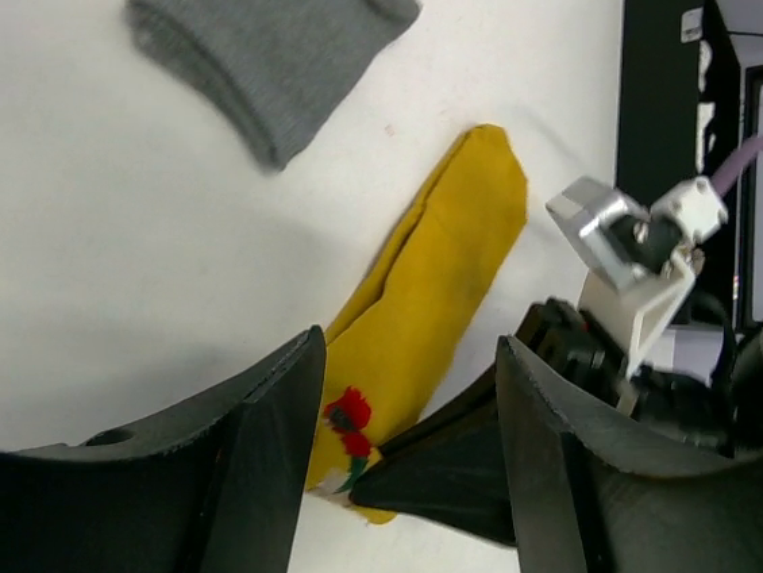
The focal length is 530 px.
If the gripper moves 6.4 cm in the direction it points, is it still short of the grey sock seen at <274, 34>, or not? yes
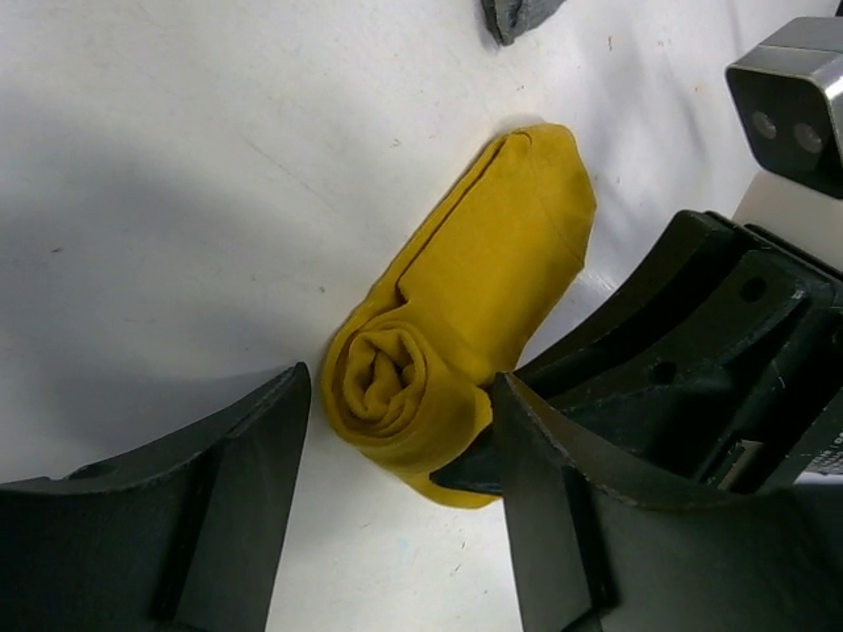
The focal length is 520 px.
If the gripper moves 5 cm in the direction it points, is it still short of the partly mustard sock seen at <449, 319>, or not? no
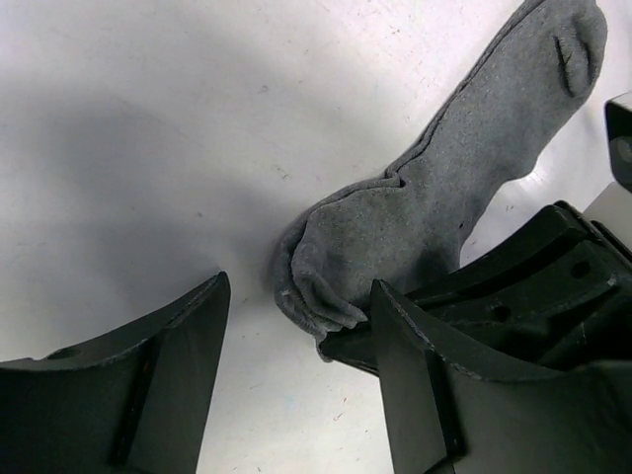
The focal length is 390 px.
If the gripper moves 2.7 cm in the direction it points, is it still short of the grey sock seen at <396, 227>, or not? yes
